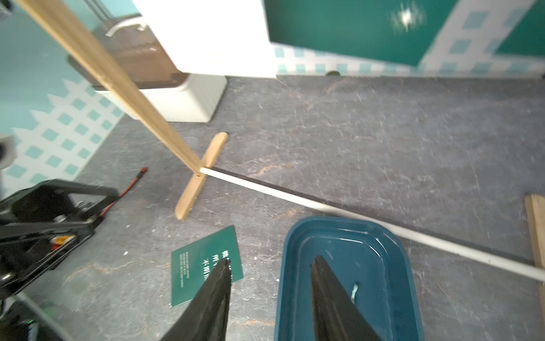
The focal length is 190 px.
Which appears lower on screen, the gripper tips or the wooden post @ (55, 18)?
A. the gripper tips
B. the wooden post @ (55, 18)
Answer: A.
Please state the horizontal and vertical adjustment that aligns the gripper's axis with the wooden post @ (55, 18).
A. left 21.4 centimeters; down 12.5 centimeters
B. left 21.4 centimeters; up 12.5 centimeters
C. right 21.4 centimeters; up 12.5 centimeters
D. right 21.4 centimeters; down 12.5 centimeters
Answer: B.
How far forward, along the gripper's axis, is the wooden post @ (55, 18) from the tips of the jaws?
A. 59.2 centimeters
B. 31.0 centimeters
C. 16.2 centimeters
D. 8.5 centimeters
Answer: C.
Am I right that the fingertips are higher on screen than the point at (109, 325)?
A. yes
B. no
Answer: A.
